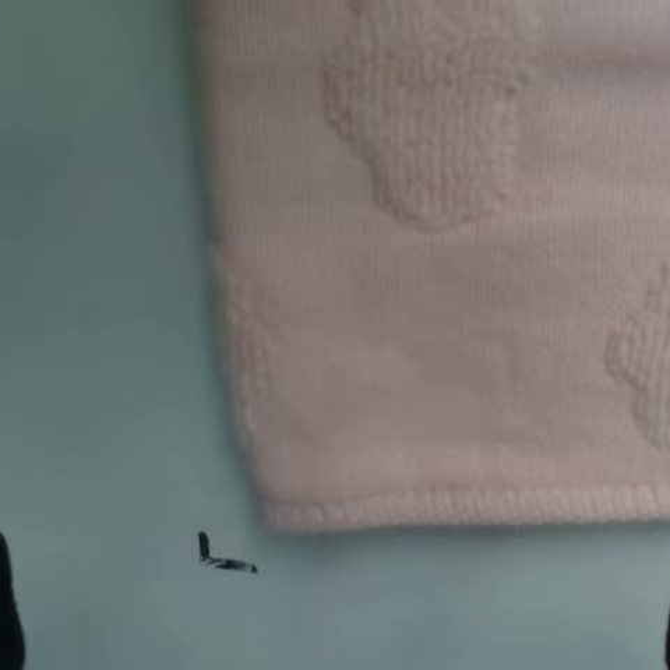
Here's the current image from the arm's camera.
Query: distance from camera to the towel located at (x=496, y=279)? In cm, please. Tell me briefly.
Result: It's about 14.3 cm away.
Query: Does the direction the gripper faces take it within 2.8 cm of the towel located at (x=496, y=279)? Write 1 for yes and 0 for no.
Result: 0
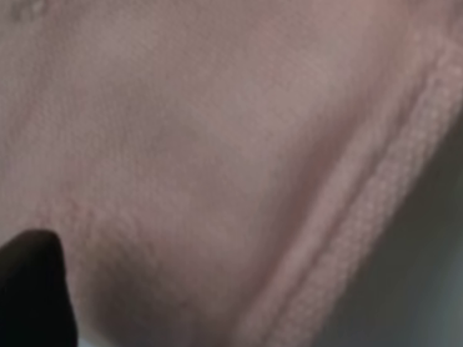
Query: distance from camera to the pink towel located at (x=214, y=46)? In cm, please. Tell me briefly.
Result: It's about 12.1 cm away.
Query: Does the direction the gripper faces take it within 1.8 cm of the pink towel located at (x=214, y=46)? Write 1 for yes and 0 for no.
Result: 0
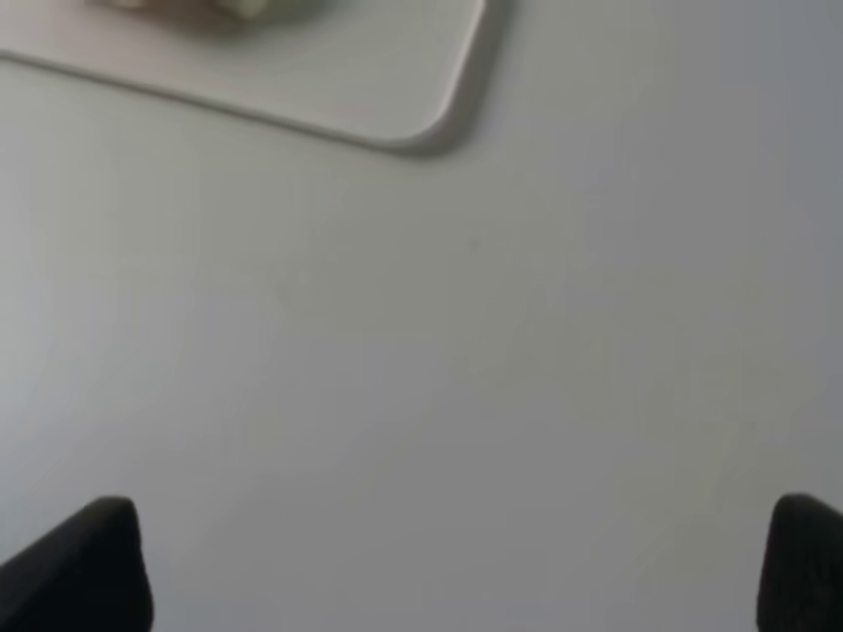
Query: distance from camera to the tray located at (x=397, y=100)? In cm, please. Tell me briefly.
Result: It's about 46.4 cm away.
